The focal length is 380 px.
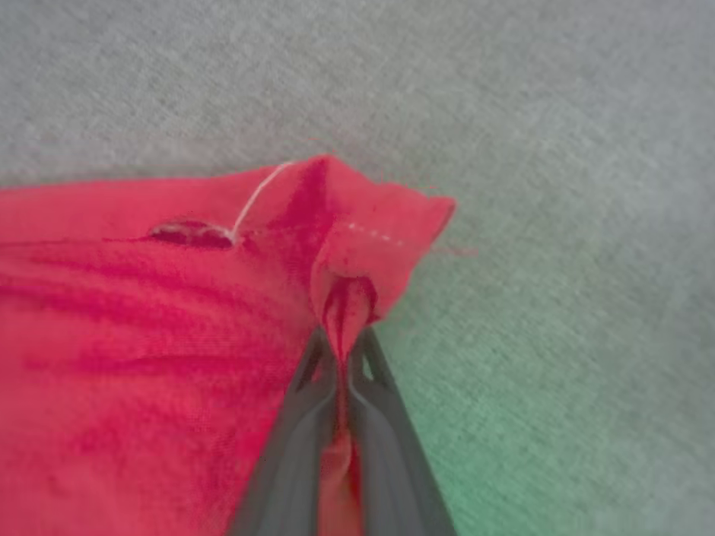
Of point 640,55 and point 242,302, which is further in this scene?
point 640,55

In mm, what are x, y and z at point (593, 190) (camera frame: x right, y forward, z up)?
(79, 131, 26)

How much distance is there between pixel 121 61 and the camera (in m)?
0.120

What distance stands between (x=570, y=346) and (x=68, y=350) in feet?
0.548

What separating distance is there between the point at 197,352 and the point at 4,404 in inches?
2.81

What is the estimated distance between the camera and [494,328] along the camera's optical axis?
0.414 ft

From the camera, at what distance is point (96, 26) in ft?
0.394

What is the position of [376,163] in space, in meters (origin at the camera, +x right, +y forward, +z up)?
(0.006, 0.124, 0.034)

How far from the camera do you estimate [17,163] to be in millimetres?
117

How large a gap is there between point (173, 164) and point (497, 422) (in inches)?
5.35

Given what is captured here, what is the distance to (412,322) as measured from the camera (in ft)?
0.407

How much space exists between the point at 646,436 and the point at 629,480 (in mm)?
16

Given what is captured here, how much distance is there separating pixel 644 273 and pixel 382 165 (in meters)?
0.095

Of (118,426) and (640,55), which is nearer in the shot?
(118,426)

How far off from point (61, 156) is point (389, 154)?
110mm

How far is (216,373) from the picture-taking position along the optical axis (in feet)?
0.362

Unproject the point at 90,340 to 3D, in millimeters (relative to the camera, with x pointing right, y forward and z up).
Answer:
(-89, 119, -24)

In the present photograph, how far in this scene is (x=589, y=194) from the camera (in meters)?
0.131

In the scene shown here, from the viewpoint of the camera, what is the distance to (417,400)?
12.4cm

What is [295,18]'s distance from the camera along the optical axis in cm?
12.5
